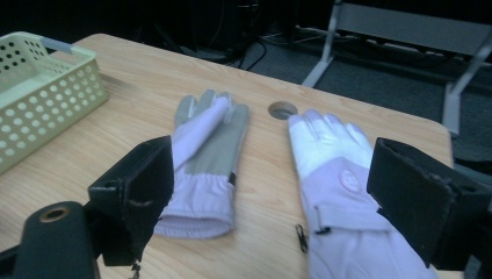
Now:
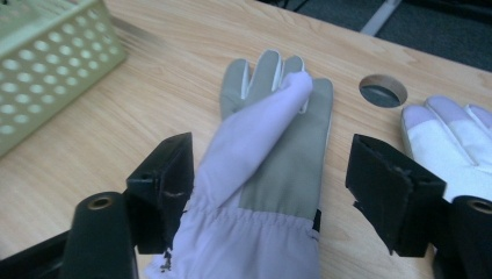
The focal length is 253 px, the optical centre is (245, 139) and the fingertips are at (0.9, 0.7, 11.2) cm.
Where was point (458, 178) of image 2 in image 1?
[308, 148]
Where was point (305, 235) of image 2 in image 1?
[222, 183]
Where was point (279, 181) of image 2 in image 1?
[209, 159]
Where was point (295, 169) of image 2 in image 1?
[219, 152]
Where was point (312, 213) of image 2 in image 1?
[228, 172]
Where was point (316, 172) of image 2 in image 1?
[232, 153]
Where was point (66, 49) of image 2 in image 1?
[60, 96]
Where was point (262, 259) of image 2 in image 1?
[196, 196]
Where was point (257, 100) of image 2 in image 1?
[196, 116]
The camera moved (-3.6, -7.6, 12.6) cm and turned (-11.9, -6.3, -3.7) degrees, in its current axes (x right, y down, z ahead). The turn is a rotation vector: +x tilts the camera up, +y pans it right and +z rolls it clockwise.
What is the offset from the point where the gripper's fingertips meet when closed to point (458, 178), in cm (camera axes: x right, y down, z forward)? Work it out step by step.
In image 1: (308, 148)
Lens distortion: small
With the camera's turn undone = (308, 148) rotated by (11.9, 6.3, 3.7) degrees = (341, 100)
Disparity in x = 341 - 458 = -117 px
Pixels from centre = 341 - 245 = 96 px
Depth = (focal length · move right - pixels from centre · move ahead) / disparity = (253 · (-3.6) - 96 · 12.6) / (-117) = (-910.8 - 1209.6) / (-117) = -2120.4 / (-117) = 18.1 cm
Right of the camera ≈ 15.4 cm
Down from the camera ≈ 2.8 cm
From the fingertips = (right, down, depth) - fingertips = (15.4, 2.8, 18.1) - (0.9, 0.7, 11.2) = (14.5, 2.1, 6.9) cm
Between the fingers? no
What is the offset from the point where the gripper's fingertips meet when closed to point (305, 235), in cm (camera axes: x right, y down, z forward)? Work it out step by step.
In image 1: (222, 183)
Lens distortion: small
With the camera's turn undone = (222, 183) rotated by (11.9, 6.3, 3.7) degrees = (249, 129)
Disparity in y = 129 - 235 = -106 px
Pixels from centre = 129 - 139 = -10 px
Depth = (focal length · move down - pixels from centre · move ahead) / disparity = (253 · (-7.6) - (-10) · 12.6) / (-106) = (-1922.8 - (-126)) / (-106) = -1796.8 / (-106) = 17.0 cm
Right of the camera = (x - centre x) · depth / focal length = (305 - 245) · 17.0 / 253 = 4.0 cm
Down from the camera = (y - centre y) · depth / focal length = (235 - 139) · 17.0 / 253 = 6.5 cm
From the fingertips = (right, down, depth) - fingertips = (4.0, 6.5, 17.0) - (0.9, 0.7, 11.2) = (3.1, 5.8, 5.8) cm
Between the fingers? no
